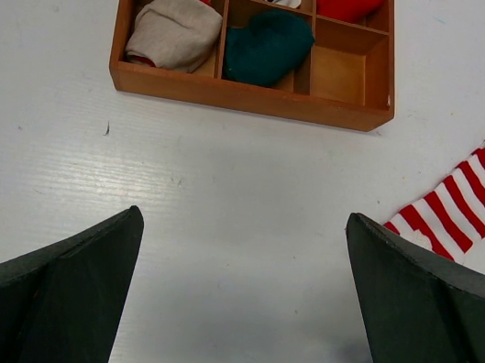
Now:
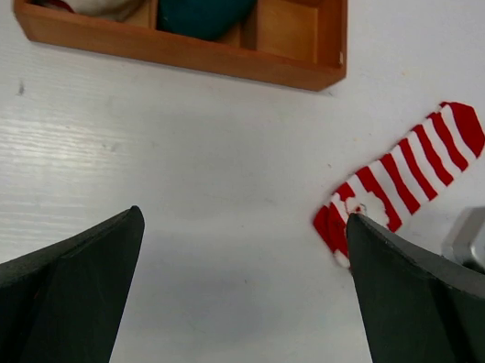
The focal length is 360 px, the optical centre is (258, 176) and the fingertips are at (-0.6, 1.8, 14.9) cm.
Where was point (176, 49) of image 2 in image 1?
[237, 95]
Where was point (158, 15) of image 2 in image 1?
[223, 66]
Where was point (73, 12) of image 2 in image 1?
[155, 66]
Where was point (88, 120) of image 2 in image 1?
[160, 157]
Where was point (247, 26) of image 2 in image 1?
[300, 73]
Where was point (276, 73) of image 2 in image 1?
[327, 115]
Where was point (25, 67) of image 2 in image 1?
[112, 112]
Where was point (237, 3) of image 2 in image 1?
[292, 53]
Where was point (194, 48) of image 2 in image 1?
[253, 93]
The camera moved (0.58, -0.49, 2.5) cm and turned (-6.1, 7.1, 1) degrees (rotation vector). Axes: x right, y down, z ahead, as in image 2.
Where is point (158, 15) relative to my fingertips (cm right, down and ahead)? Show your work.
Match in image 1: (223, 66)
Lens distortion: small, but the parallax is too slight for a reliable depth
Depth by eye: about 27.6 cm
Right of the camera: about -7.7 cm
Down from the camera: about -12.5 cm
From the fingertips = (right, down, depth) - fingertips = (-7.7, -12.5, 27.6) - (-0.6, 1.8, 14.9) = (-7.1, -14.3, 12.7) cm
Between the fingers? no
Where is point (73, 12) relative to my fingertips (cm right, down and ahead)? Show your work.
Match in image 1: (155, 66)
Lens distortion: small
With the camera's turn undone = (155, 66) rotated by (6.1, -7.1, -1) degrees = (97, 19)
Shift in x = 97 - 73 = 24 px
Pixels from centre = 97 - 258 = -161 px
Depth = (focal length * move right - pixels from centre * move ahead) / shift = (360 * 0.58 - (-161) * 2.5) / 24 = (208.8 - (-402.5)) / 24 = 611.3 / 24 = 25.5 cm
Right of the camera: about -13.2 cm
Down from the camera: about -11.8 cm
From the fingertips = (right, down, depth) - fingertips = (-13.2, -11.8, 25.5) - (-0.6, 1.8, 14.9) = (-12.6, -13.6, 10.6) cm
Between the fingers? no
